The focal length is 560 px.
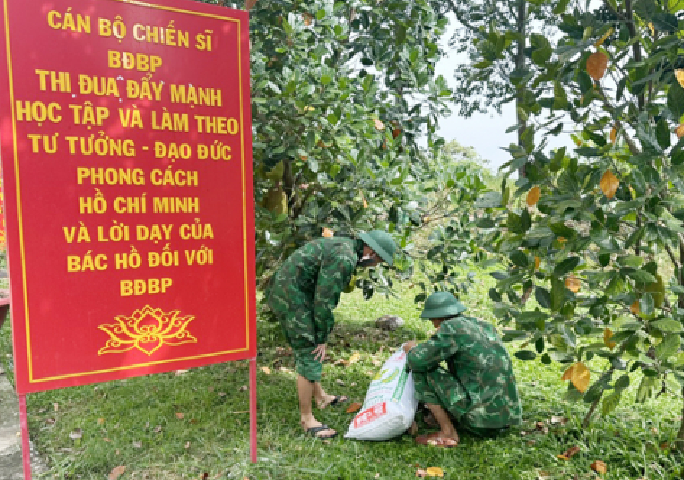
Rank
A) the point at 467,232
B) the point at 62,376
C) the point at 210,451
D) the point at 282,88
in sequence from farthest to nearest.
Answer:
the point at 467,232 → the point at 282,88 → the point at 210,451 → the point at 62,376

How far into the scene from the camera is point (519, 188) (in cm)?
277

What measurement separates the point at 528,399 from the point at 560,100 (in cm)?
239

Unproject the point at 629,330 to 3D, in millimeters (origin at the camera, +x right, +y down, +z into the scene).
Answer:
(1281, 402, 2415)

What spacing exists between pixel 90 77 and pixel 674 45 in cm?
268

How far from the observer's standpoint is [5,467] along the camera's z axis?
11.1ft

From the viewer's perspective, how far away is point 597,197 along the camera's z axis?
265 centimetres

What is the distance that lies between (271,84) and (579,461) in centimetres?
307

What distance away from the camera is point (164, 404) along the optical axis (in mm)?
4169

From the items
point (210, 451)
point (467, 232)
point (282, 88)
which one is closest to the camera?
point (210, 451)

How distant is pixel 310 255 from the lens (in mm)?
3675

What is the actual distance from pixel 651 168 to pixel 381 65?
9.88 feet

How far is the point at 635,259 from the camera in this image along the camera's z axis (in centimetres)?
240

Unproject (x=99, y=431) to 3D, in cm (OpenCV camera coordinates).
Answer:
(-160, 127, 378)

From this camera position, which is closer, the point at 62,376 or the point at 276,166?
the point at 62,376

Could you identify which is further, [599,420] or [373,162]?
[373,162]

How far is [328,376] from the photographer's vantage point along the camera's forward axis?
459 centimetres

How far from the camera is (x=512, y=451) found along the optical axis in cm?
325

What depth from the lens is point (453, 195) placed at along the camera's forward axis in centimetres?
483

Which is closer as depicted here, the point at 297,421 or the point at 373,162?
the point at 297,421

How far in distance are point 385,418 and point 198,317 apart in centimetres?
127

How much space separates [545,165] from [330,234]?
6.17 feet

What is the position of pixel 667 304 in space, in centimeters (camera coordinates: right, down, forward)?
(162, 32, 269)
